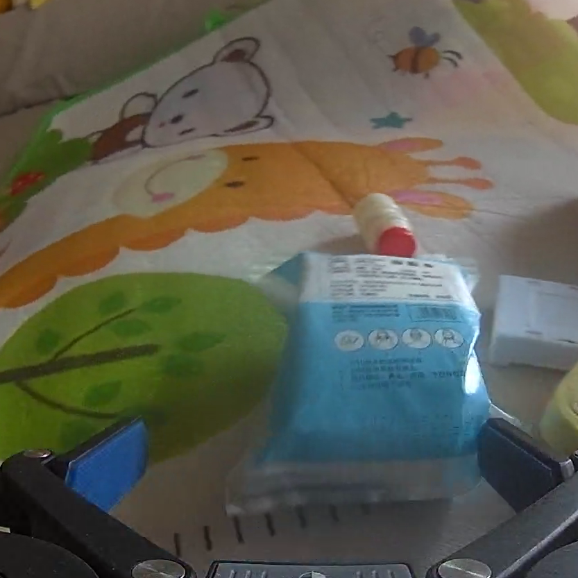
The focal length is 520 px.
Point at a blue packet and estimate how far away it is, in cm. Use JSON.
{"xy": [379, 402], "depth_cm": 13.5}
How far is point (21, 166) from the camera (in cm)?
64.2
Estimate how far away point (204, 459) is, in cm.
17.7
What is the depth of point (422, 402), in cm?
13.4
